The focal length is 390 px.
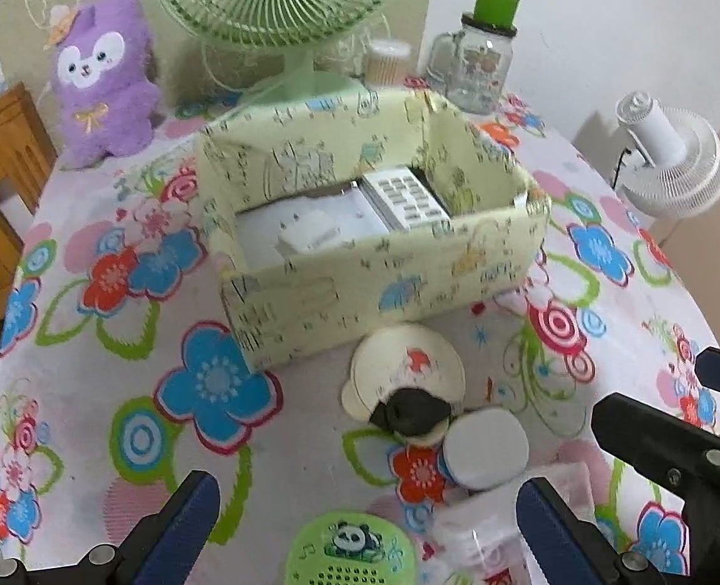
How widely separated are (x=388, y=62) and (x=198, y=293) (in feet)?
1.281

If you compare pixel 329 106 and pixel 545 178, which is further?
pixel 545 178

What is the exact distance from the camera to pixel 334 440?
21.6 cm

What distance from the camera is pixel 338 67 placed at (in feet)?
1.674

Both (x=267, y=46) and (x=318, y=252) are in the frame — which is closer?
(x=318, y=252)

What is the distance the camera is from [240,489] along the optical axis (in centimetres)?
19.4

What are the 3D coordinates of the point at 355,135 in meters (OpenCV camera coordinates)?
(-0.004, -0.127, 0.291)

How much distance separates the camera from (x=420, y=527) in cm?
18.8

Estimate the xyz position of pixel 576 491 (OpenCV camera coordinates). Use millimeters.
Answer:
(128, 110, 175)

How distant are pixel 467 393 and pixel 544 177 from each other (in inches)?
11.90

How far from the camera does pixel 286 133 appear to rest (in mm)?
266

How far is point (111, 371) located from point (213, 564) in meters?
0.152

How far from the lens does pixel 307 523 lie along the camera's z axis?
0.185m

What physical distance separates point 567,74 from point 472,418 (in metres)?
0.748

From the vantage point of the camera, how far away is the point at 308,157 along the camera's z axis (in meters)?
0.289

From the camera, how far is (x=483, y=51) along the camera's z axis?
40.1 centimetres

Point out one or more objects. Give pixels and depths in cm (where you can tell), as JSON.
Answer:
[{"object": "white oval case", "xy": [487, 448], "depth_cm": 20.4}, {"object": "pale green patterned box", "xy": [361, 281], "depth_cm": 19.5}, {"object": "green lid", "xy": [496, 9]}, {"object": "purple plush", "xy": [104, 81]}, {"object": "white remote", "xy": [407, 196], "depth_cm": 30.7}]

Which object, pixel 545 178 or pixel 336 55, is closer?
pixel 545 178
